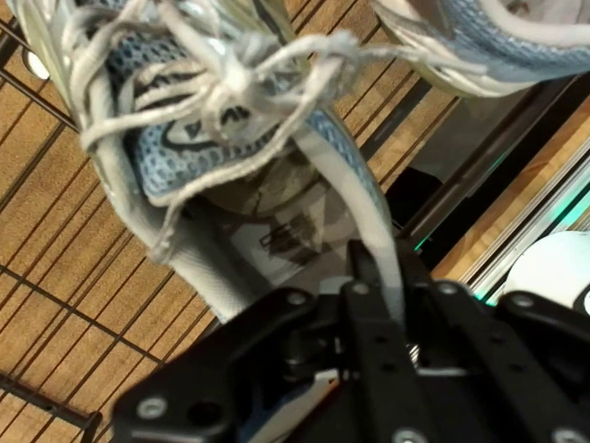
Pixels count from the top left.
Range to point [550, 394]? Answer in cm. Say it as you would aloud.
Eight centimetres.
So how far away from us is point [339, 338] in this picture? Answer in cm. Say it as you would aloud.
Twelve centimetres.
how far between point [472, 90] and point [452, 381]
Answer in cm. Say it as you would aloud.
Sixteen centimetres.
